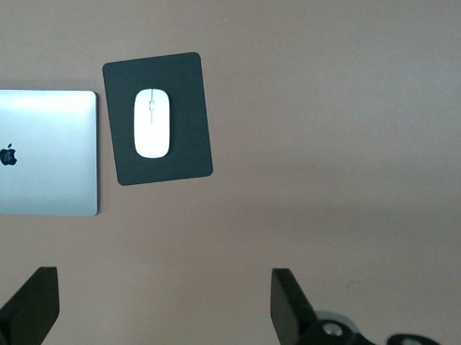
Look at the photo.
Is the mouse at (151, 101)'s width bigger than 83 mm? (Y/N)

N.

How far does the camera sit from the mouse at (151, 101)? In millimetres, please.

595

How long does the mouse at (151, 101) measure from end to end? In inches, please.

4.5

